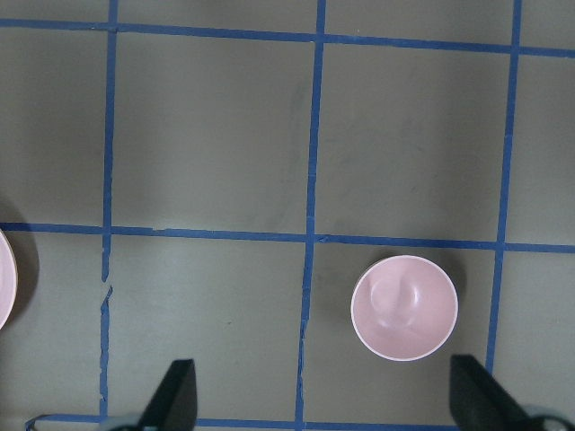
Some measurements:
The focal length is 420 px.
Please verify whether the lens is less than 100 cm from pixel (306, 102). Yes
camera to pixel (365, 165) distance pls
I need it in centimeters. 49.9
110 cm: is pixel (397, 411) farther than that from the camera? No
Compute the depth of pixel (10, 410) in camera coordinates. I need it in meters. 0.510
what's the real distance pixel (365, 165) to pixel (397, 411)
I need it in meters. 0.311
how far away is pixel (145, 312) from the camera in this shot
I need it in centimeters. 50.5
